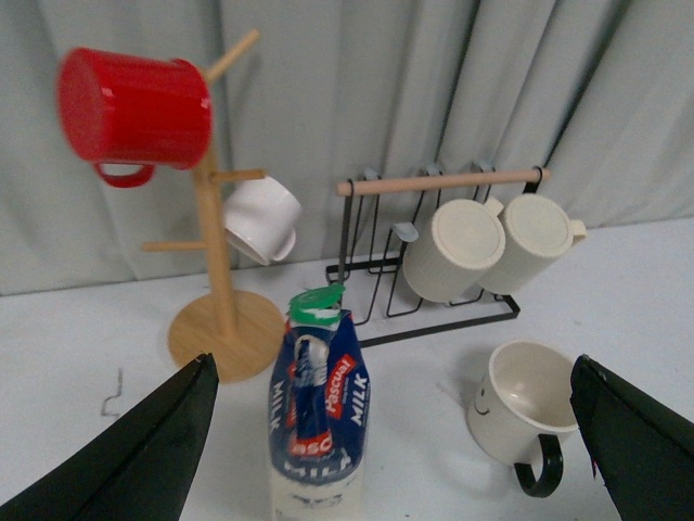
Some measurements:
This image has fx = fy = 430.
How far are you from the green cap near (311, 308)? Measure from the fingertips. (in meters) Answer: The gap between the jaw tips and the green cap near (311, 308) is about 0.152 m.
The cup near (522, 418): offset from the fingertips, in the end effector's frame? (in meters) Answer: Measured from the fingertips in the gripper's frame, the cup near (522, 418) lies 0.133 m to the right, 0.211 m down and 0.163 m forward.
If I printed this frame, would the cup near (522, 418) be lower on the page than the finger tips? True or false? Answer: True.
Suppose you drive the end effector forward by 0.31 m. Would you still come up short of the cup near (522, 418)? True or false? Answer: false
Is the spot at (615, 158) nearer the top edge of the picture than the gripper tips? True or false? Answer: True.
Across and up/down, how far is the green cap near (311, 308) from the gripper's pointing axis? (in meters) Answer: To center the green cap near (311, 308) on the tool axis, the gripper moves 0.029 m to the left and 0.077 m down.
